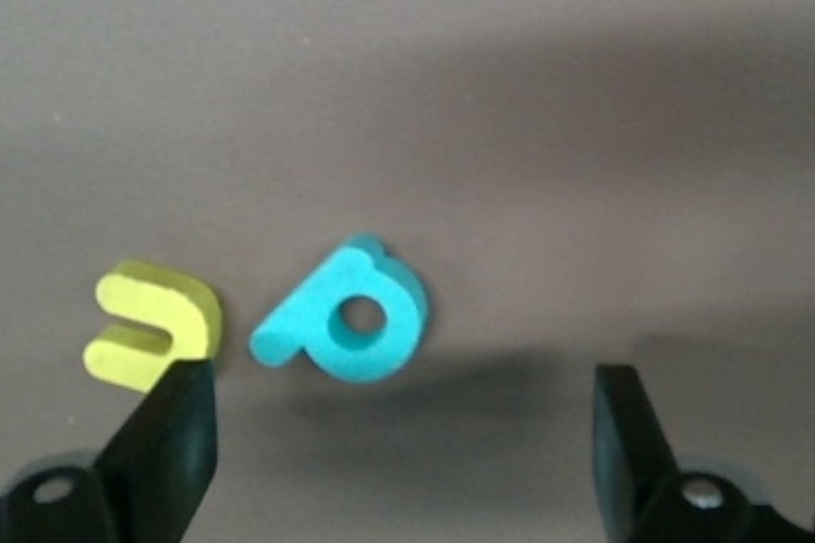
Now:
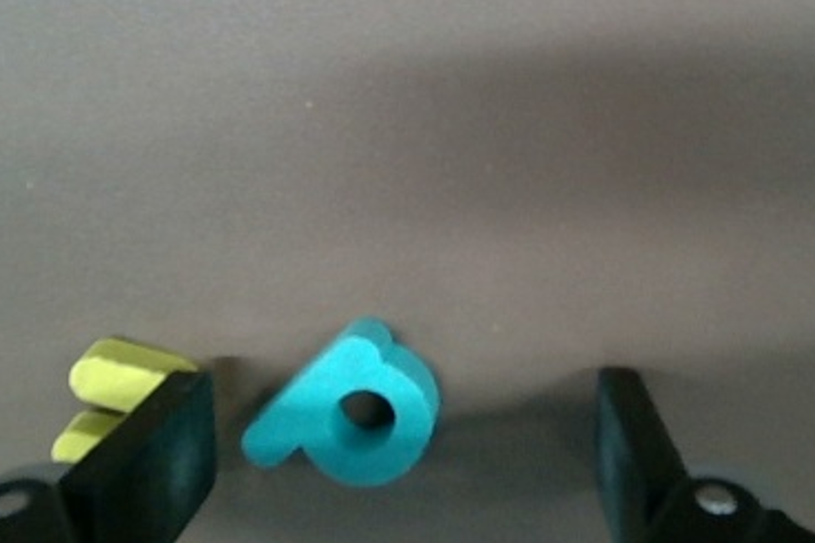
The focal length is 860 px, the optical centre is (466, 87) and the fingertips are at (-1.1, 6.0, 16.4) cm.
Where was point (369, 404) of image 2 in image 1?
[364, 308]
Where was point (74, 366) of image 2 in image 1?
[99, 282]
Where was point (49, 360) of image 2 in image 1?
[76, 279]
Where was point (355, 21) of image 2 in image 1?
out of view
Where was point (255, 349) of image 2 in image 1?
[262, 262]
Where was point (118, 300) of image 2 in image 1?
[138, 221]
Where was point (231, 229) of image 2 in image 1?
[238, 156]
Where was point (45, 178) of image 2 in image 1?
[70, 111]
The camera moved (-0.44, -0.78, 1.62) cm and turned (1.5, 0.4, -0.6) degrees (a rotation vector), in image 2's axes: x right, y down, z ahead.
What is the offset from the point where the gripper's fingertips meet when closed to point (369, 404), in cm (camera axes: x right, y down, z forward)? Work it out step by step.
In image 1: (364, 308)
Lens distortion: small
With the camera's turn undone = (364, 308) rotated by (-1.5, -0.4, 0.6) degrees = (355, 331)
Parallax in y = 331 − 404 = -73 px
Pixels from centre = 331 − 87 = 244 px
Depth = (focal length × move down − pixels from centre × move ahead) / parallax = (860 × (-0.78) − 244 × 1.62) / (-73) = (-670.8 − 395.28) / (-73) = -1066.08 / (-73) = 14.6 cm
Right of the camera = (x − centre x) × depth / focal length = (369 − 466) × 14.6 / 860 = -1.6 cm
Down from the camera = (y − centre y) × depth / focal length = (404 − 87) × 14.6 / 860 = 5.4 cm
From the fingertips = (right, down, depth) − fingertips = (-1.6, 5.4, 14.6) − (-1.1, 6.0, 16.4) = (-0.5, -0.6, -1.8) cm
If I closed now, would that point be between the fingertips? yes
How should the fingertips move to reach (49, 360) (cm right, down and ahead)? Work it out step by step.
In image 1: (76, 279)
Lens distortion: small
With the camera's turn undone = (76, 279) rotated by (-1.5, -0.4, 0.6) degrees = (64, 299)
Parallax in y = 299 − 360 = -61 px
Pixels from centre = 299 − 87 = 212 px
Depth = (focal length × move down − pixels from centre × move ahead) / parallax = (860 × (-0.78) − 212 × 1.62) / (-61) = (-670.8 − 343.44) / (-61) = -1014.24 / (-61) = 16.6 cm
Right of the camera = (x − centre x) × depth / focal length = (49 − 466) × 16.6 / 860 = -8.0 cm
Down from the camera = (y − centre y) × depth / focal length = (360 − 87) × 16.6 / 860 = 5.3 cm
From the fingertips = (right, down, depth) − fingertips = (-8.0, 5.3, 16.6) − (-1.1, 6.0, 16.4) = (-6.9, -0.7, 0.2) cm
If I closed now, would that point be between the fingertips? no
